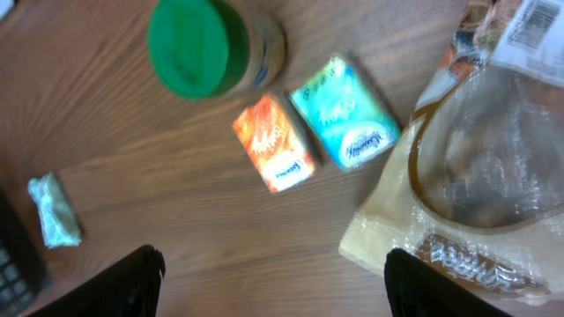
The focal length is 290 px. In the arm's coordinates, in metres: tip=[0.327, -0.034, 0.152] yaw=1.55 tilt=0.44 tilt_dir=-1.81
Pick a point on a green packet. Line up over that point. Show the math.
Green packet: at (337, 105)
Going straight down, the gripper lands at: (356, 149)
Gap right in the image ≈ -0.015 m
Gap up in the image ≈ 0.032 m
Image right, in the arm's axes = (cos(yaw), sin(yaw)) = (cos(1.55), sin(1.55)) = (0.021, 1.000)
Image up, in the arm's axes = (-sin(yaw), cos(yaw)) = (-1.000, 0.021)
Move = gap right × image right + gap up × image up = -0.015 × (0.021, 1.000) + 0.032 × (-1.000, 0.021) = (-0.032, -0.014) m
Goal = tip + move = (0.327, -0.034) + (-0.032, -0.014) = (0.295, -0.048) m
Length of the move = √((-0.032)² + (-0.014)²) = 0.035 m
Lined up to begin with (within 0.02 m)? 0.035 ≥ 0.02, so no
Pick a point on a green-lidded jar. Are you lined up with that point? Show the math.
Green-lidded jar: at (218, 44)
Going straight down, the gripper lands at: (356, 149)
Gap right in the image ≈ -0.077 m
Gap up in the image ≈ 0.071 m
Image right, in the arm's axes = (cos(yaw), sin(yaw)) = (cos(1.55), sin(1.55)) = (0.021, 1.000)
Image up, in the arm's axes = (-sin(yaw), cos(yaw)) = (-1.000, 0.021)
Move = gap right × image right + gap up × image up = -0.077 × (0.021, 1.000) + 0.071 × (-1.000, 0.021) = (-0.073, -0.076) m
Goal = tip + move = (0.327, -0.034) + (-0.073, -0.076) = (0.254, -0.110) m
Length of the move = √((-0.073)² + (-0.076)²) = 0.105 m
Lined up (within 0.02 m)? 0.105 ≥ 0.02, so no
